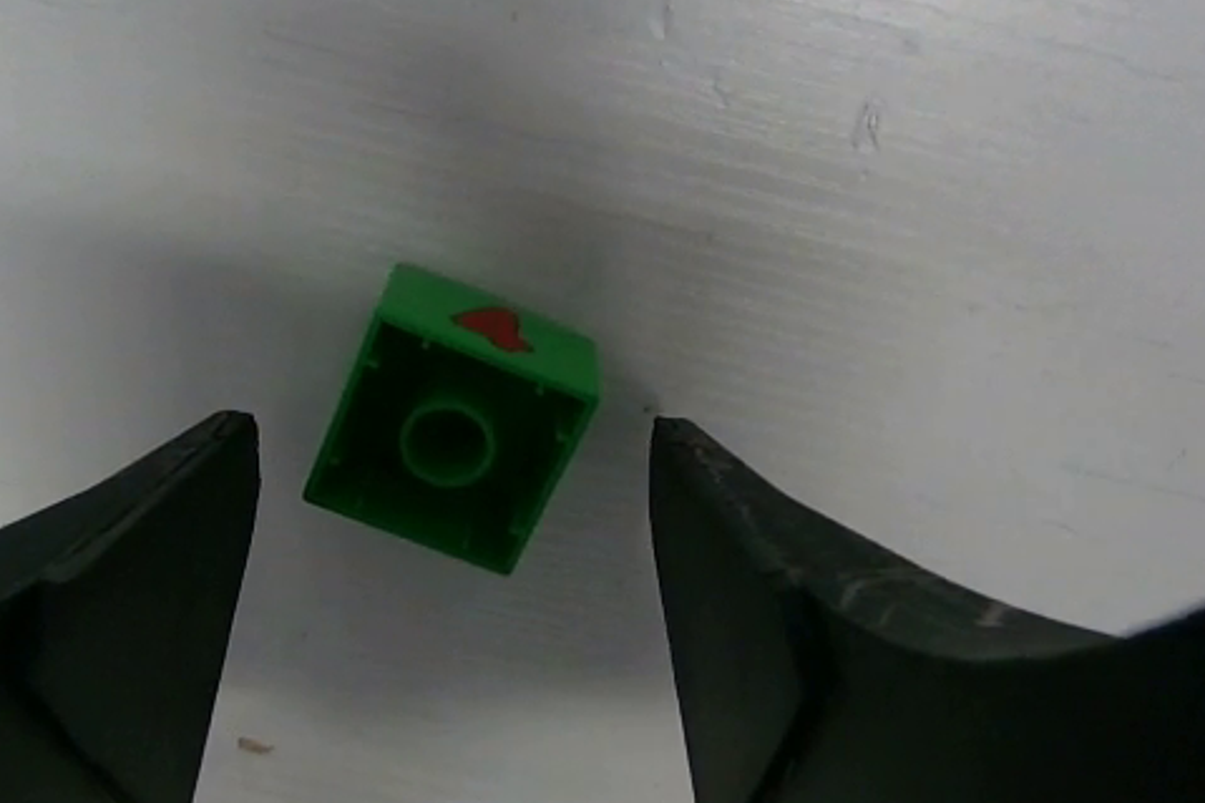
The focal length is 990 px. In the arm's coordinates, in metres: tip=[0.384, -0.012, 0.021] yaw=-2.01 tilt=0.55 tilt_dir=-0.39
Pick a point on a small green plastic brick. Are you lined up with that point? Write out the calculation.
Small green plastic brick: at (466, 406)
Going straight down, the gripper lands at: (449, 437)
Gap right in the picture ≈ 0.004 m
Gap up in the picture ≈ 0.011 m
Picture right, in the arm's axes = (cos(yaw), sin(yaw)) = (cos(-2.01), sin(-2.01)) = (-0.425, -0.905)
Picture up, in the arm's axes = (-sin(yaw), cos(yaw)) = (0.905, -0.425)
Move = gap right × picture right + gap up × picture up = 0.004 × (-0.425, -0.905) + 0.011 × (0.905, -0.425) = (0.008, -0.008) m
Goal = tip + move = (0.384, -0.012) + (0.008, -0.008) = (0.392, -0.020) m
Length of the move = √(0.008² + (-0.008)²) = 0.011 m
Lined up (within 0.02 m)? 0.011 < 0.02, so yes
